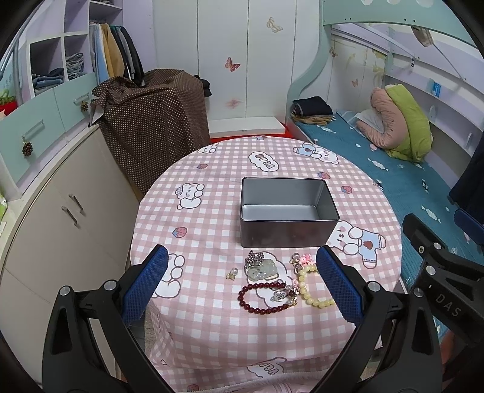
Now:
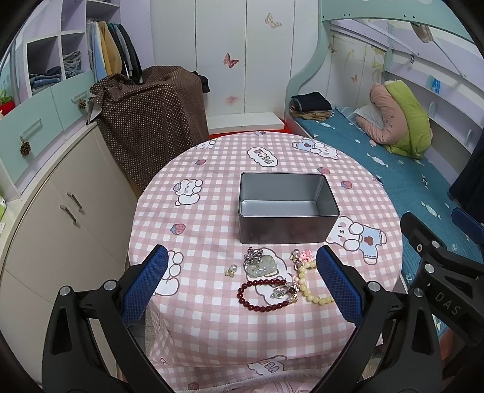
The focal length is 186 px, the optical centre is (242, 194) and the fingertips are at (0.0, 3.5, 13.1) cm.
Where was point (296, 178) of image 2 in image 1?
[296, 183]
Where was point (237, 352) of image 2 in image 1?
[237, 353]
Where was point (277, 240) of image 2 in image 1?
[278, 244]
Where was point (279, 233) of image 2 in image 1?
[279, 237]
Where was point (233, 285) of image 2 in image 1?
[234, 288]
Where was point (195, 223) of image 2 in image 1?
[197, 227]
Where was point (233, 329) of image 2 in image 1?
[234, 331]
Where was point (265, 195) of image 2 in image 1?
[266, 200]
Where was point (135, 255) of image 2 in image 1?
[137, 258]
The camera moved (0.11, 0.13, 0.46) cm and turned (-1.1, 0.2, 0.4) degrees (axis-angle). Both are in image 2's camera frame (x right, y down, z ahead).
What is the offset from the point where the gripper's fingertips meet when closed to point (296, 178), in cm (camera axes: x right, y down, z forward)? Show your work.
In image 1: (296, 183)
Lens distortion: small
Without the rotation = (296, 183) rotated by (1.1, -0.2, -0.4) degrees = (295, 179)
Shift in x = 295 − 296 = -1 px, too small to triangulate
Depth by eye ≈ 30.8 cm
Right of the camera ≈ 9.2 cm
Down from the camera ≈ -2.7 cm
Offset = (right, down, depth) − fingertips = (9.2, -2.7, 30.8) − (0.0, 3.5, 13.1) = (9.2, -6.2, 17.7) cm
If I closed now, would that point be between the fingertips? no
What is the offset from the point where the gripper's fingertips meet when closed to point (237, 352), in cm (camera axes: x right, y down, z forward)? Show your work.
In image 1: (237, 353)
Lens distortion: too large to triangulate
Depth by eye ≈ 16.7 cm
Right of the camera ≈ -0.6 cm
Down from the camera ≈ 19.4 cm
Offset = (right, down, depth) − fingertips = (-0.6, 19.4, 16.7) − (0.0, 3.5, 13.1) = (-0.6, 15.9, 3.6) cm
If I closed now, would that point be between the fingertips? no
